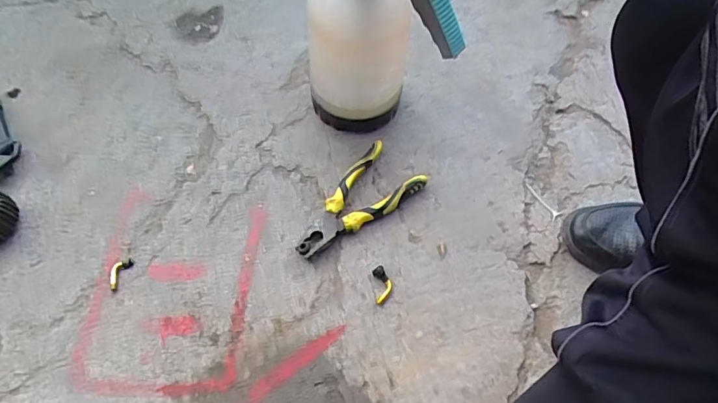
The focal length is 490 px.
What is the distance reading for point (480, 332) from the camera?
58.0 centimetres

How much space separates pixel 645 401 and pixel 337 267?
367 mm

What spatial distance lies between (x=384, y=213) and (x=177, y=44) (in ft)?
1.421

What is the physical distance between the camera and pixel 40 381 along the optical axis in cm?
54.2

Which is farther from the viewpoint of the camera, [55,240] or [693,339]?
[55,240]

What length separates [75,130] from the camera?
69.5 cm

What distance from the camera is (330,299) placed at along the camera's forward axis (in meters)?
0.593

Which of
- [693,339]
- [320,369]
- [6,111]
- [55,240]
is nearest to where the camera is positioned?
[693,339]

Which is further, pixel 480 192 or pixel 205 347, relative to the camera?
pixel 480 192

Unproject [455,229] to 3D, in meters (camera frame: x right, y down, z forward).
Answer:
(0.126, 0.037, 0.644)

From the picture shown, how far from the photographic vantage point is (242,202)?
2.141ft

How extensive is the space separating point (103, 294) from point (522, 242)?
1.715 ft

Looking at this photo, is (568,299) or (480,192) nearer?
(568,299)

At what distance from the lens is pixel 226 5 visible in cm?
82.0

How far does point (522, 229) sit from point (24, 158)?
67.4 centimetres

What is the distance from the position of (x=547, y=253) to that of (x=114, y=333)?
535 mm

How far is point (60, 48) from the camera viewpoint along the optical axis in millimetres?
756

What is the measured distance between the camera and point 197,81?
0.742 m

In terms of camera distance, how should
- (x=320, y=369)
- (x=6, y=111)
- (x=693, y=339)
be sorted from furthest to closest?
(x=6, y=111), (x=320, y=369), (x=693, y=339)

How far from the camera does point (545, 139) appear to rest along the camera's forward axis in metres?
0.720

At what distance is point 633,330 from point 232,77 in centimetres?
62.6

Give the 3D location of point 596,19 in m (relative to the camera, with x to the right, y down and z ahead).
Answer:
(0.402, -0.308, 0.834)

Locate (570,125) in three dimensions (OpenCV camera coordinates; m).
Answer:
(0.314, -0.113, 0.732)
